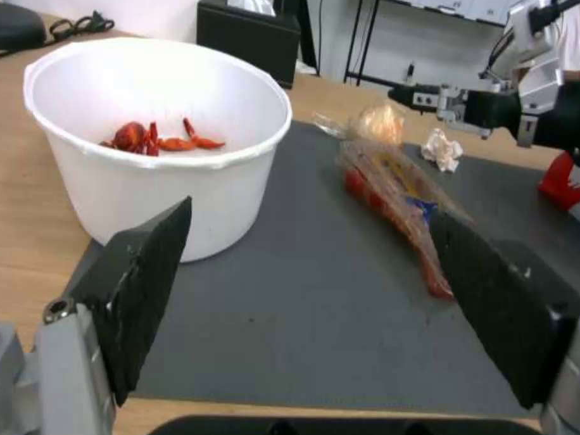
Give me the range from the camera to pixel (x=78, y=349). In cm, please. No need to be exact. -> Around 6 cm.
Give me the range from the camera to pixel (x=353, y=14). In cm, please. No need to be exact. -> Around 276 cm.
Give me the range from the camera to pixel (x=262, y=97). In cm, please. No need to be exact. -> Around 35 cm.
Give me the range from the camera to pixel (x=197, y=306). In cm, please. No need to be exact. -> Around 25 cm.
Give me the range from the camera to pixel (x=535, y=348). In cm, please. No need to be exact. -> Around 8 cm.
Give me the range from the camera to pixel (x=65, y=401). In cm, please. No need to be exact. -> Around 6 cm.
